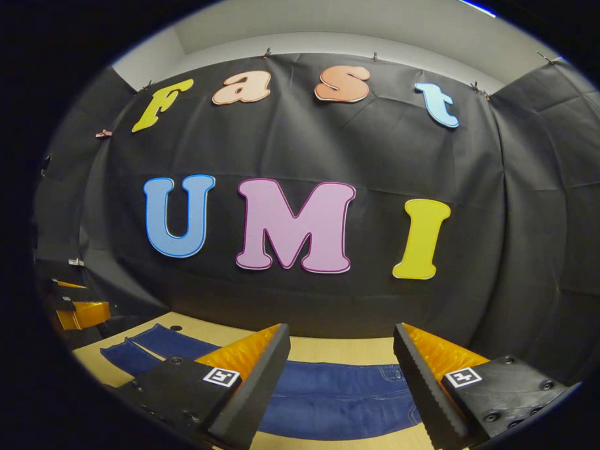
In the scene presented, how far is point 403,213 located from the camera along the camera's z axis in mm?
589

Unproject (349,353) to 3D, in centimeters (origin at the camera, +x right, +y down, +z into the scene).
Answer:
(14.1, 48.2, 55.8)

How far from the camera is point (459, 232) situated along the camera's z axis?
57.4 cm

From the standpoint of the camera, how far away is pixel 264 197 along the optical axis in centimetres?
60.8

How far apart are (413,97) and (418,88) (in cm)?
8.2

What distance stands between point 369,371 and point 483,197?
797mm

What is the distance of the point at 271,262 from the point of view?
618 mm

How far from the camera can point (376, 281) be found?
60.2cm

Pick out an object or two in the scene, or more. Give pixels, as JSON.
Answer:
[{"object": "cuffs", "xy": [117, 352]}]

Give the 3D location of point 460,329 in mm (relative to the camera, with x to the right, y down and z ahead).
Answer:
(629, 490, 566)

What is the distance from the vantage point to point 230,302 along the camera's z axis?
0.643 m

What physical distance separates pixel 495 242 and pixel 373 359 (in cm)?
68.4

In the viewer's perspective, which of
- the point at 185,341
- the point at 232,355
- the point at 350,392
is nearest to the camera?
the point at 232,355

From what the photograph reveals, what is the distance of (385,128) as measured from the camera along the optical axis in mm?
591

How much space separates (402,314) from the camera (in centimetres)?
61.4

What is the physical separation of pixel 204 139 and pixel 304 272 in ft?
1.985

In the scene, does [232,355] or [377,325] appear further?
[377,325]

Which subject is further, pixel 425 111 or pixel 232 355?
pixel 425 111
